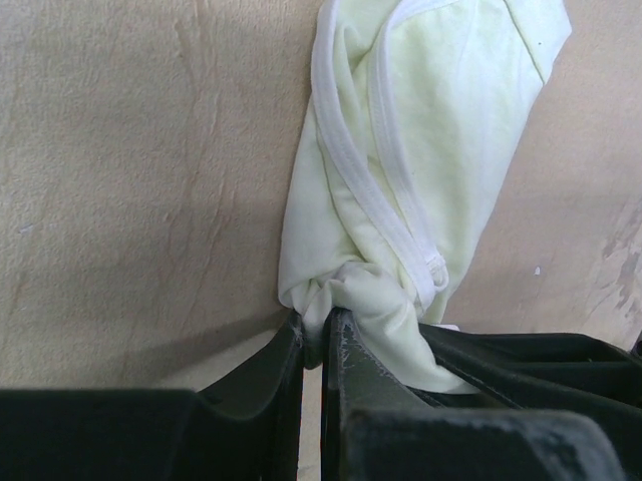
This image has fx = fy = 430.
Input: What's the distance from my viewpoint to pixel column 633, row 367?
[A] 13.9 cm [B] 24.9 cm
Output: A
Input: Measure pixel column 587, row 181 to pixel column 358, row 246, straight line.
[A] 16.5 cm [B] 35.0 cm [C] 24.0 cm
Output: A
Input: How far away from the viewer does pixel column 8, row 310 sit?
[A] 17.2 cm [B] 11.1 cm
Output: B
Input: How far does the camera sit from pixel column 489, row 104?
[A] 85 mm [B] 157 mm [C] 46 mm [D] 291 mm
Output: B
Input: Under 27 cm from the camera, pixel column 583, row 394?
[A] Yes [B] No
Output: A
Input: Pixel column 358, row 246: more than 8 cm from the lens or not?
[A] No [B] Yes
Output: B
